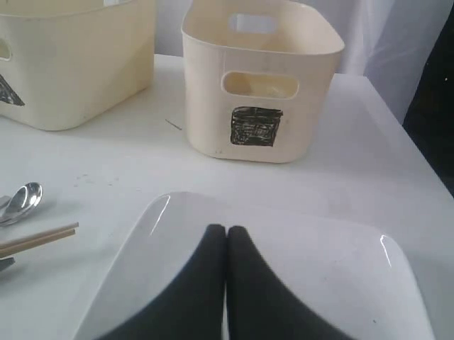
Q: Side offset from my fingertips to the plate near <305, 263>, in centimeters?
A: Best guess: 7.6 cm right.
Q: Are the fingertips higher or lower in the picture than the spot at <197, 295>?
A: In the picture, the fingertips appear higher than the spot at <197, 295>.
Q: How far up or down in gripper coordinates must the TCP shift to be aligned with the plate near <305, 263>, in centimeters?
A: You'd move 13.4 cm down.
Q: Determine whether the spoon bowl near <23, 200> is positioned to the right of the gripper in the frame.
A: no
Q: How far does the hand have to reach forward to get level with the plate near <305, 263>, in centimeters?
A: Estimated 16.8 cm.
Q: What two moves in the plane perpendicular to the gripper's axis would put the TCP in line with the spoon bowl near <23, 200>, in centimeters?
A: Go 20.5 cm left and 9.7 cm down.
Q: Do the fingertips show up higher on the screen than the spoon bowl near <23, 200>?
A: No.
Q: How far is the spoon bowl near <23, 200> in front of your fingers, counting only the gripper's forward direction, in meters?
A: 0.223 m or so.
